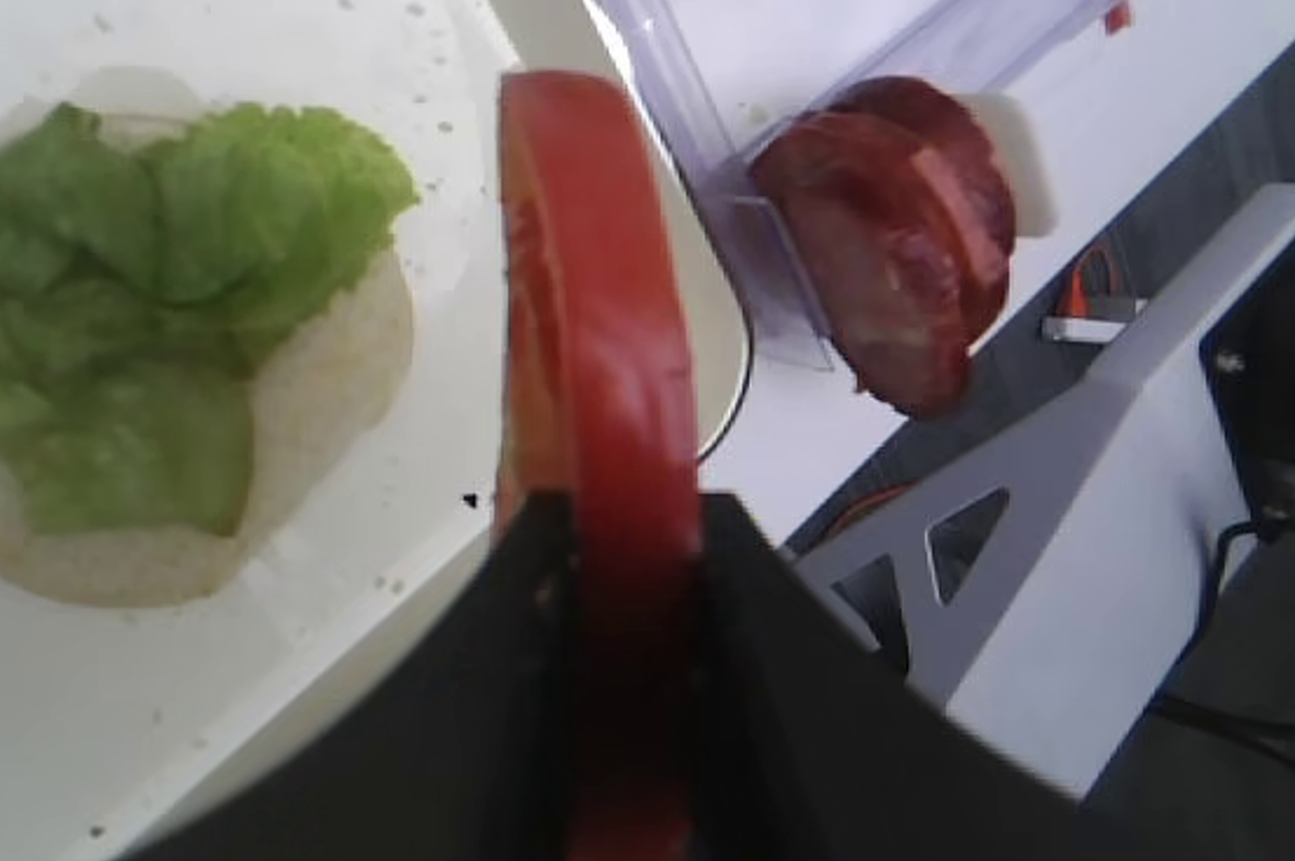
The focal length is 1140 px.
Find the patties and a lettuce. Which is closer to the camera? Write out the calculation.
Patties: at (881, 251), depth ≈ 23.2 cm
Lettuce: at (120, 305), depth ≈ 18.9 cm
Depths: 18.9 < 23.2
Closer: lettuce
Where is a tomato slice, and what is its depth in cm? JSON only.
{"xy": [595, 532], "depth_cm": 10.0}
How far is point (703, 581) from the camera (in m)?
0.098
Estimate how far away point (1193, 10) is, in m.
0.388
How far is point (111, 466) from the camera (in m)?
0.197
